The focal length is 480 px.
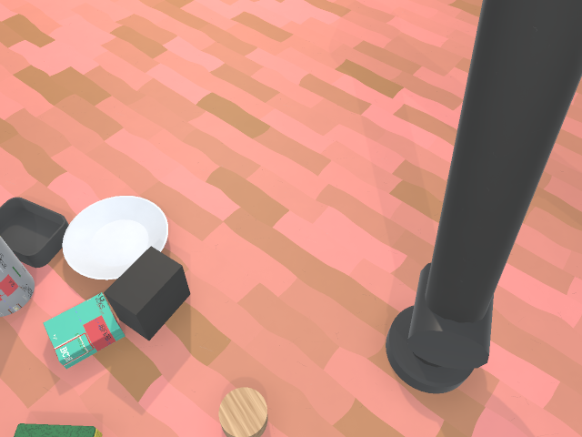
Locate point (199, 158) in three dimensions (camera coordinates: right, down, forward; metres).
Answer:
(-0.175, -0.114, 0.921)

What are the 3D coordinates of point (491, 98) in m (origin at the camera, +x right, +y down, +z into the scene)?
(0.136, -0.081, 0.327)

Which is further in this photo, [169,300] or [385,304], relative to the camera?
[385,304]

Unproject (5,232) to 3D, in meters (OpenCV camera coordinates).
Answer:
(-0.477, 0.024, 0.802)

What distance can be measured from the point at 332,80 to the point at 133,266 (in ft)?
2.086

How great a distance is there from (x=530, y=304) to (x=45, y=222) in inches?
31.68

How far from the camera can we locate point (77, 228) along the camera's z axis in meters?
0.793

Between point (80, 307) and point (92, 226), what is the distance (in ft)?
0.540

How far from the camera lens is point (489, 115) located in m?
0.336

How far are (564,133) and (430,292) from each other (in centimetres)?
65.4

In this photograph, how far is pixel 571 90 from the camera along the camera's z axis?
31.5cm

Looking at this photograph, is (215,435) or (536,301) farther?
(536,301)

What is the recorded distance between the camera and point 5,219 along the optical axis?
2.657 ft

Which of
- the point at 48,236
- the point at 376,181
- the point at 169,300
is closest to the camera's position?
the point at 169,300

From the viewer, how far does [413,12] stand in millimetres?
1265

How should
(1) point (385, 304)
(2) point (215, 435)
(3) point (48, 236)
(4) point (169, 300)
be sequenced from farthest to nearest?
(3) point (48, 236)
(1) point (385, 304)
(4) point (169, 300)
(2) point (215, 435)

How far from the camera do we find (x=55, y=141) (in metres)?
0.939

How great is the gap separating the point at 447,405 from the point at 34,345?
1.924 feet

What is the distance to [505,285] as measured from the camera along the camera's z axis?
769 millimetres

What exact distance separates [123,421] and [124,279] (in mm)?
185

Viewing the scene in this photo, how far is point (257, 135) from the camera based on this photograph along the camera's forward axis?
0.965 m

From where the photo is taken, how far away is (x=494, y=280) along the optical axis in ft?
1.599
